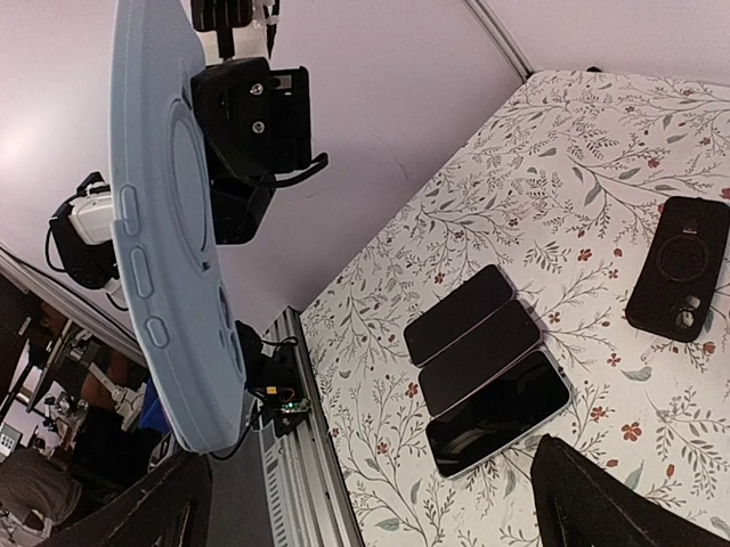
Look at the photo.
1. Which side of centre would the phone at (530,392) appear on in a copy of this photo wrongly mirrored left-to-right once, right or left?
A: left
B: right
A: left
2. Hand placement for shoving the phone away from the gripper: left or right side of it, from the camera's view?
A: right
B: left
B: left
